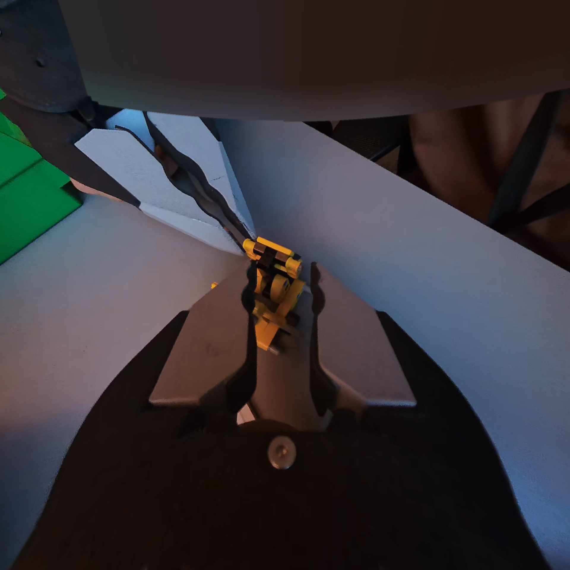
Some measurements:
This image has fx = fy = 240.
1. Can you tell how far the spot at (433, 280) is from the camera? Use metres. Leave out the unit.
0.168
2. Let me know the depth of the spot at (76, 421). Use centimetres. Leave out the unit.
16.8
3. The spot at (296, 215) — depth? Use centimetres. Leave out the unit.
20.4
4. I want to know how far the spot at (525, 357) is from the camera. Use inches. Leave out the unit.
5.6
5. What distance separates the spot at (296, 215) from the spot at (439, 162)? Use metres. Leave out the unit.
0.158
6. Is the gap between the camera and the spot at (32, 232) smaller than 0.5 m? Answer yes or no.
yes
